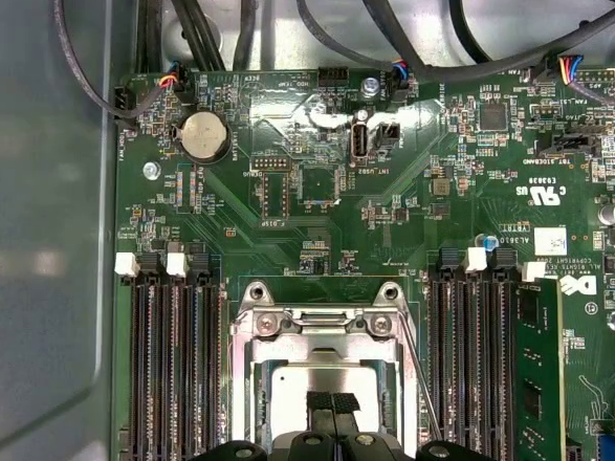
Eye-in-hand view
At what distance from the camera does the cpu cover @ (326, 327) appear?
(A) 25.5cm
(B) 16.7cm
(B)
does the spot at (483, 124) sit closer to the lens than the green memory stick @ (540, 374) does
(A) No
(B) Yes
(A)
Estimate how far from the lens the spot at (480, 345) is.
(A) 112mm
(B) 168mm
(B)
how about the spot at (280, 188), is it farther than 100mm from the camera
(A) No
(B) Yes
(B)
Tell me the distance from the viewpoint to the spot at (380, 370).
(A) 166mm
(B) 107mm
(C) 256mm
(A)
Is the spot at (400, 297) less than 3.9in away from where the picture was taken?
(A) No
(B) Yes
(A)
